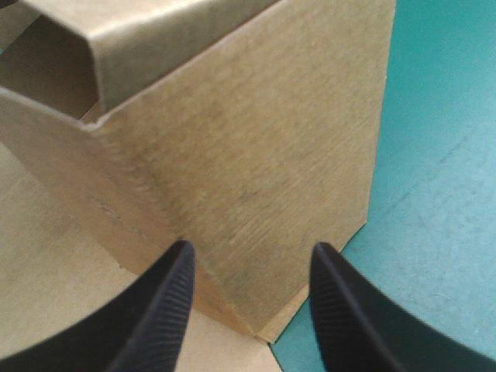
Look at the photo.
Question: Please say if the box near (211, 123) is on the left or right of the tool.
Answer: Left

